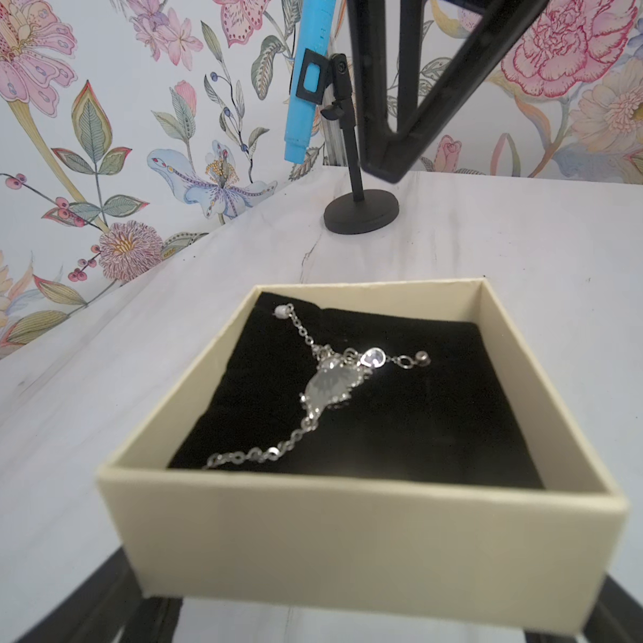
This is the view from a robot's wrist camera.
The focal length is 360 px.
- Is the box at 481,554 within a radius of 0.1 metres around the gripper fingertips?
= yes
